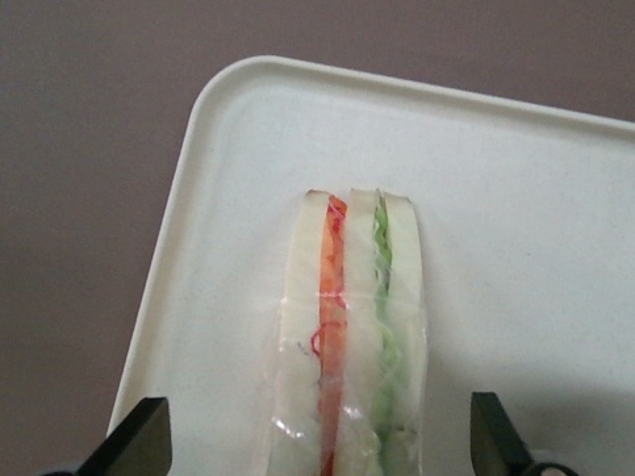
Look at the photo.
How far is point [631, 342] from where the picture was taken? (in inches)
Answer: ~7.9 inches.
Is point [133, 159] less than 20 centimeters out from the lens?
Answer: No.
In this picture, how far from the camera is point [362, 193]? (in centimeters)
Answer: ~21.8 centimeters.
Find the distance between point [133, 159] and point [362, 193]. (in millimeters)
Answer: ~113 millimeters.
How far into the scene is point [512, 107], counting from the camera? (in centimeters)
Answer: ~20.8 centimeters.
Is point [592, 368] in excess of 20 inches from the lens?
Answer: No.
